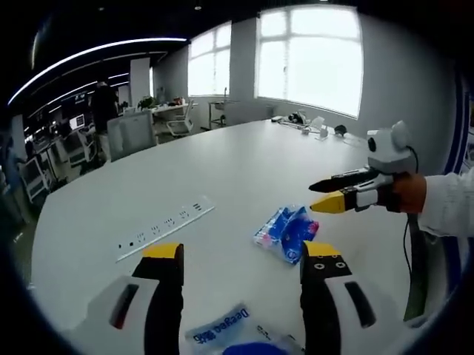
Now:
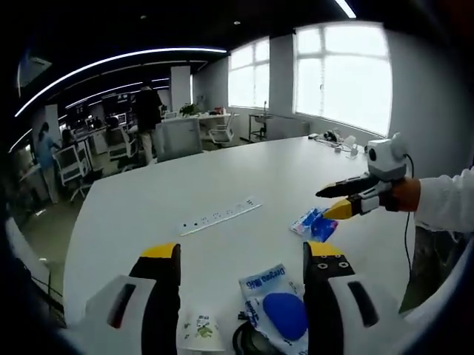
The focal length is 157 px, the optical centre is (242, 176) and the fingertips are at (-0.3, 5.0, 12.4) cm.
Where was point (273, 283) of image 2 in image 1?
[233, 332]
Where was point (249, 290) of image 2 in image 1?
[199, 344]
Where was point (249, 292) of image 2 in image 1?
[199, 347]
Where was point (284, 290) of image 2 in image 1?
[250, 339]
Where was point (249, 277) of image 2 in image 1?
[195, 330]
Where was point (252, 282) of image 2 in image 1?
[201, 335]
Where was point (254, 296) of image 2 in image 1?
[208, 351]
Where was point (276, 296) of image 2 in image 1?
[240, 348]
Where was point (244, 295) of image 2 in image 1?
[193, 350]
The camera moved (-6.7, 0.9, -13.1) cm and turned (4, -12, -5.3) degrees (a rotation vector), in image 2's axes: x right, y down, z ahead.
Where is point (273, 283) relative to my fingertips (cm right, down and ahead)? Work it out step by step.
Match in image 1: (233, 332)
Lens distortion: too large to triangulate
Estimated depth ≈ 24.8 cm
Right of the camera ≈ 6.2 cm
Down from the camera ≈ 21.0 cm
Offset = (right, down, depth) − fingertips = (6.2, 21.0, 24.8) − (-0.3, 5.0, 12.4) = (6.5, 16.0, 12.4) cm
Between the fingers? no
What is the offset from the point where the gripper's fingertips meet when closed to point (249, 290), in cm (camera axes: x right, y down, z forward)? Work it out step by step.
Match in image 1: (199, 344)
Lens distortion: too large to triangulate
Estimated depth ≈ 22.7 cm
Right of the camera ≈ 1.4 cm
Down from the camera ≈ 20.6 cm
Offset = (right, down, depth) − fingertips = (1.4, 20.6, 22.7) − (-0.3, 5.0, 12.4) = (1.7, 15.6, 10.3) cm
Between the fingers? no
